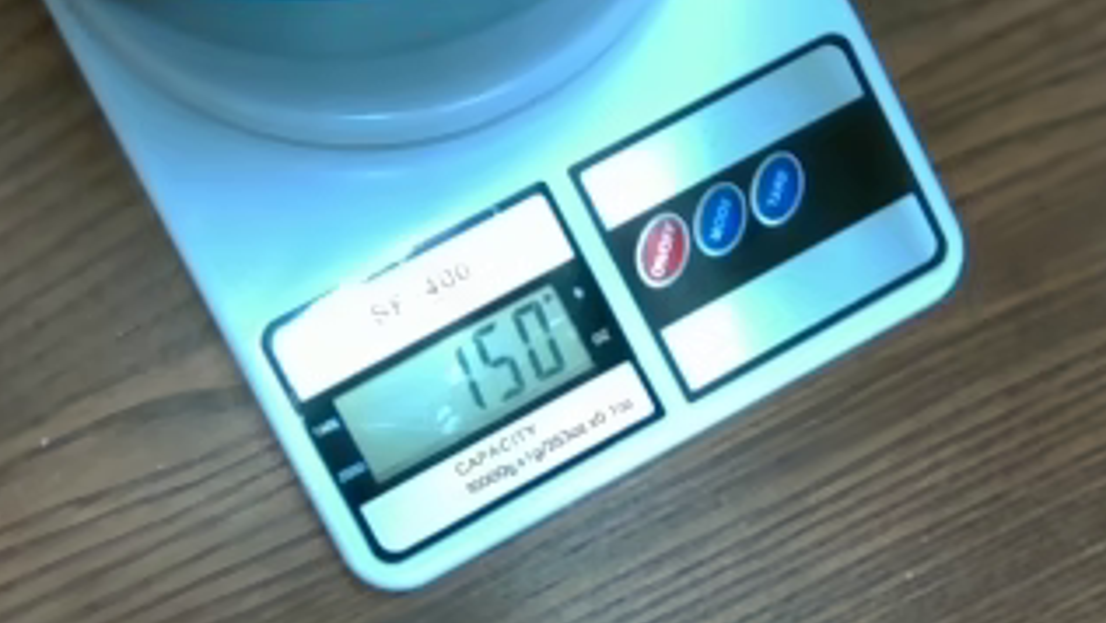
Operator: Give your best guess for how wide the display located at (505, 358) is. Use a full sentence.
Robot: To grasp the display located at (505, 358), the gripper must open about 20 millimeters.
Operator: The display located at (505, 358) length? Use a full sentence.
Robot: Based on the photo, the length of the display located at (505, 358) is estimated at 52 millimeters.
